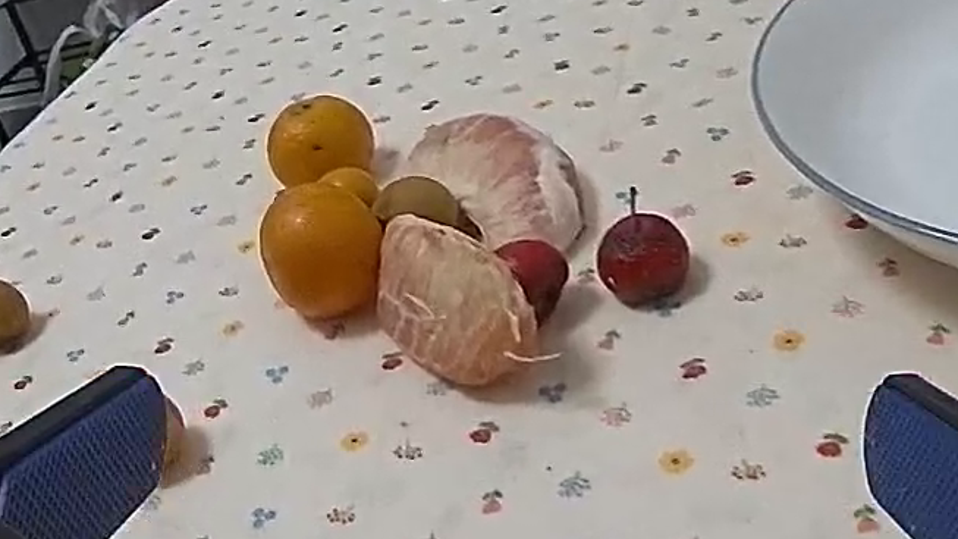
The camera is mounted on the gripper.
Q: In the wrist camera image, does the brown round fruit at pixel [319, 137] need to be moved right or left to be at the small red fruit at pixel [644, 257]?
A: right
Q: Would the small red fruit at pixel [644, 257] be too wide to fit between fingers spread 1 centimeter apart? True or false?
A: True
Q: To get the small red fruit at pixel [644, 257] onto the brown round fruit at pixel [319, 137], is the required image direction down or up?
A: up
